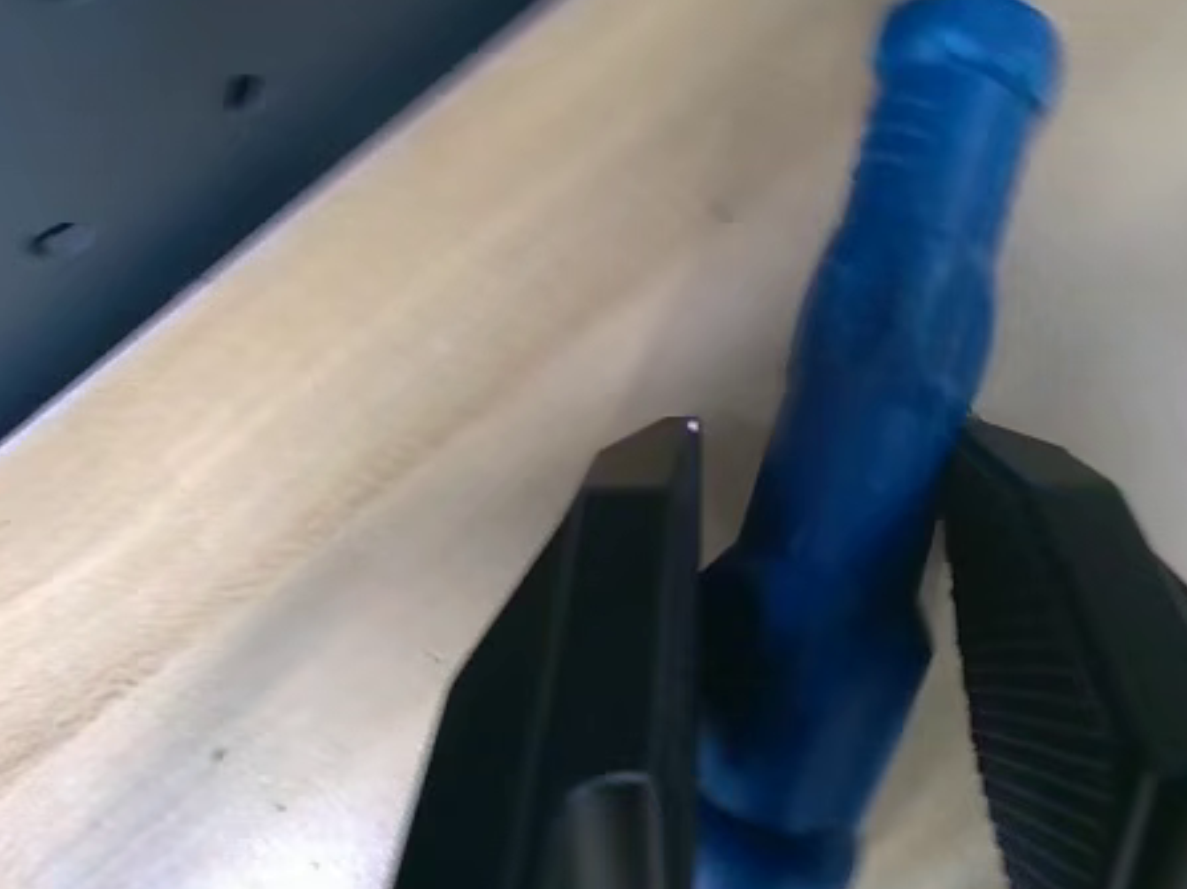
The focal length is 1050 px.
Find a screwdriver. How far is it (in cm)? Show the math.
Pixel: (813, 654)
Opposite edges: (803, 310), (990, 351)
Apparent size = sqrt((990 - 803)^2 + (351 - 310)^2) = 191 px
Real size ≈ 1.6 cm
Depth = focal length * real size / apparent size = 1050 * 1.6 / 191 = 8.8 cm
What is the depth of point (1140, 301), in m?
0.103
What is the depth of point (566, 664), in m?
0.065
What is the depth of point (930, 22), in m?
0.091
